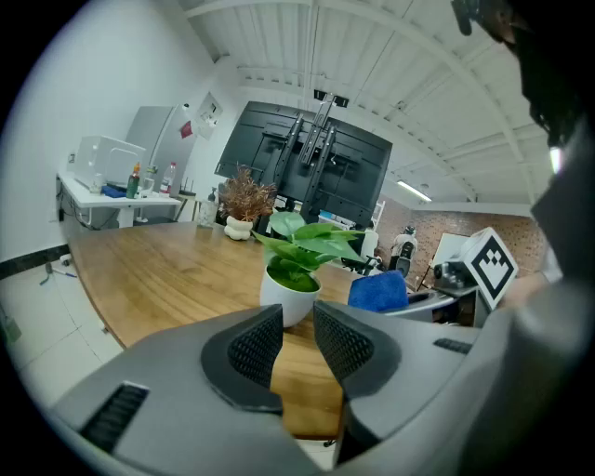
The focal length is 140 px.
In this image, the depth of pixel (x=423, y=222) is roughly 361.8 cm.
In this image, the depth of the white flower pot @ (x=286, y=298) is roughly 18.3 cm.
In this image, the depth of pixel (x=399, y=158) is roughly 262.4 cm.
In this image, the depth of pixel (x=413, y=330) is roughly 5.4 cm.
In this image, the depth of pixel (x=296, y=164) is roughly 85.5 cm.
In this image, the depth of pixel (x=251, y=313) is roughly 9.1 cm.
